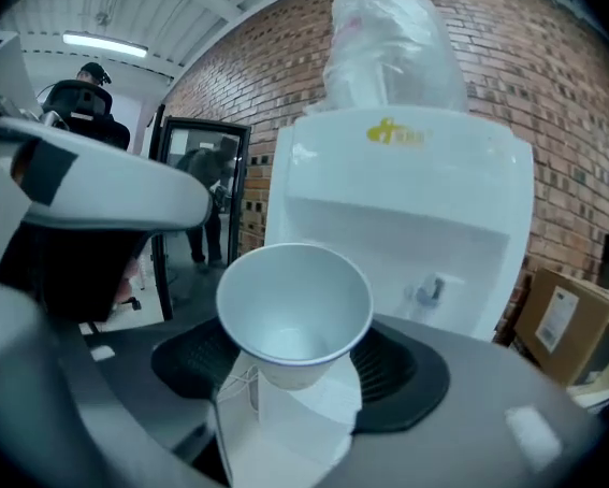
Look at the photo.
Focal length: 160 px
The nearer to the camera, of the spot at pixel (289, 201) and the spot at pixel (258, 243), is the spot at pixel (289, 201).
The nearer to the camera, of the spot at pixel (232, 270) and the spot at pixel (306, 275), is the spot at pixel (232, 270).
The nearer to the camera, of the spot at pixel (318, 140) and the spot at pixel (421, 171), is the spot at pixel (421, 171).
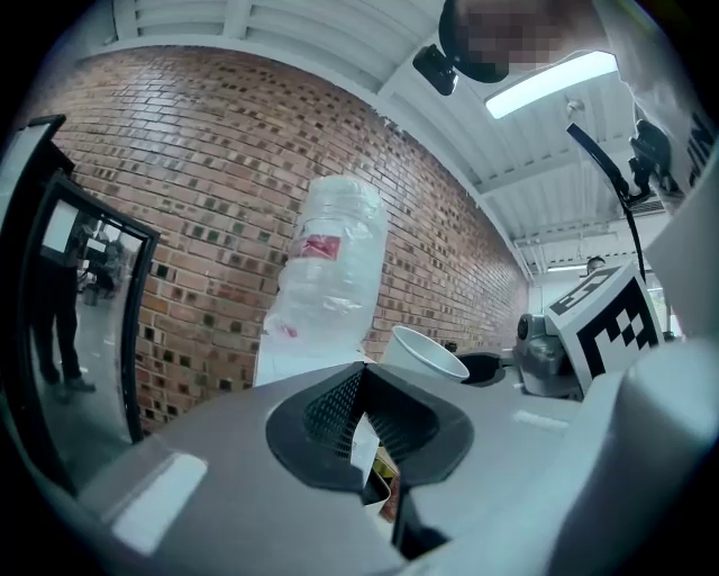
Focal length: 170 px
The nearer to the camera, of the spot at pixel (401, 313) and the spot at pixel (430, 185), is the spot at pixel (401, 313).
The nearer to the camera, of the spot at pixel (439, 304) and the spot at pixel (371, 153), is the spot at pixel (371, 153).
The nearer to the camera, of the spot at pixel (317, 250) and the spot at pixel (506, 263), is the spot at pixel (317, 250).
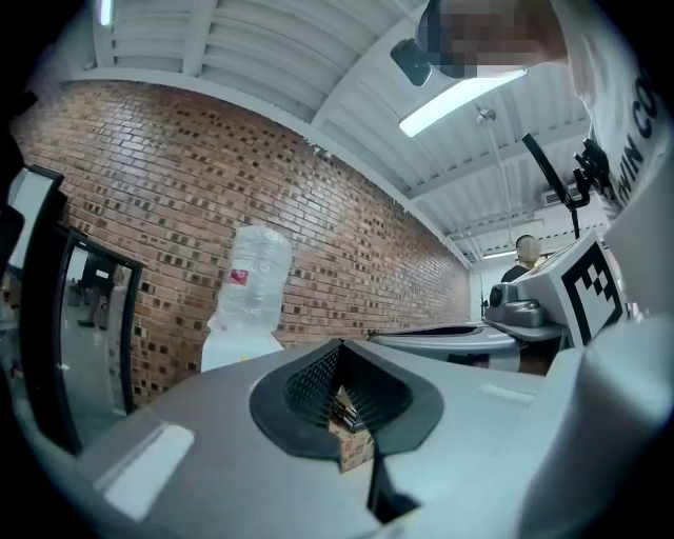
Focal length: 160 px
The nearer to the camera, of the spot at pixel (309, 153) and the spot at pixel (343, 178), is the spot at pixel (309, 153).
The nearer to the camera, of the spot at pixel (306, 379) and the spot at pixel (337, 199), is the spot at pixel (306, 379).
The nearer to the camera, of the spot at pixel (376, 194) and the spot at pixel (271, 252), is the spot at pixel (271, 252).
